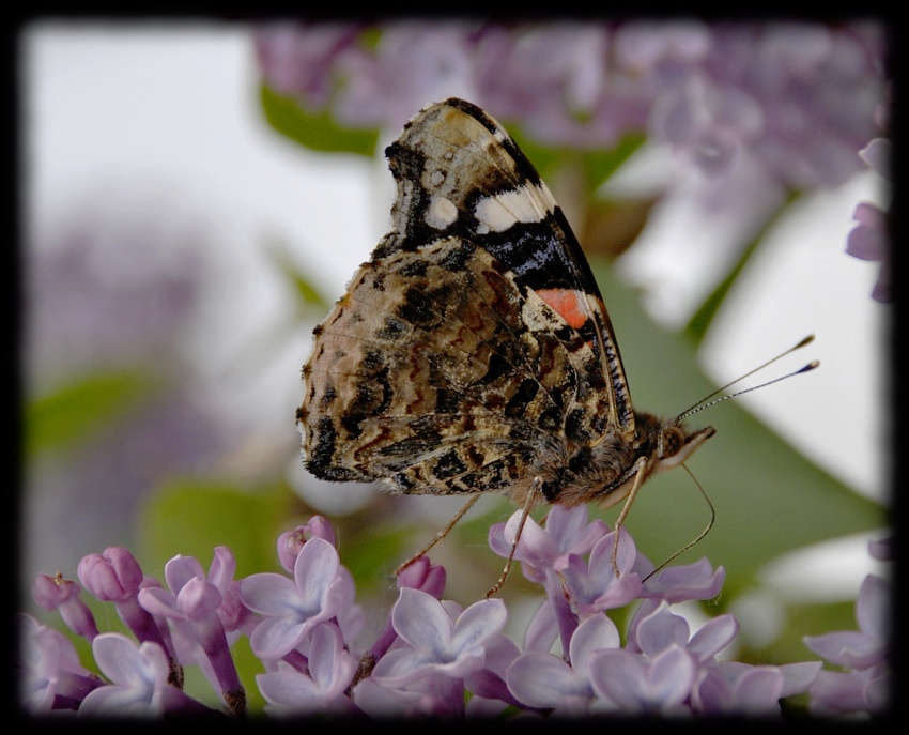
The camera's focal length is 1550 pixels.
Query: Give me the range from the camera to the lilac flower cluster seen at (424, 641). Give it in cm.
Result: 10.6
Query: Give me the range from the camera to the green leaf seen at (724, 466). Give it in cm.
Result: 15.5
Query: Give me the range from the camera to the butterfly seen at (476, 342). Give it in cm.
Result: 12.9
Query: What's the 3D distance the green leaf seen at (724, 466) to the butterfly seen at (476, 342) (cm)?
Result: 3.8
